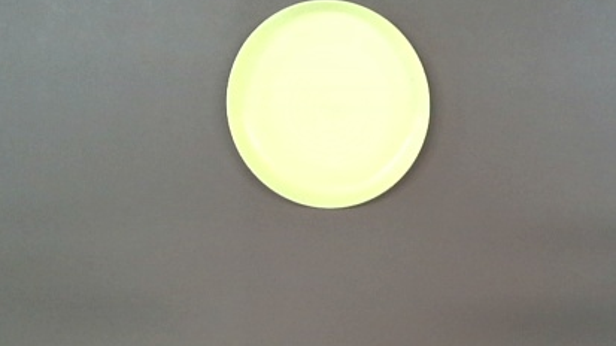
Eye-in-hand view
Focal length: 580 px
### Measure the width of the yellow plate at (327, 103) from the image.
About 0.19 m.

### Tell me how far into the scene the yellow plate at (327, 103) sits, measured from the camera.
About 0.54 m.

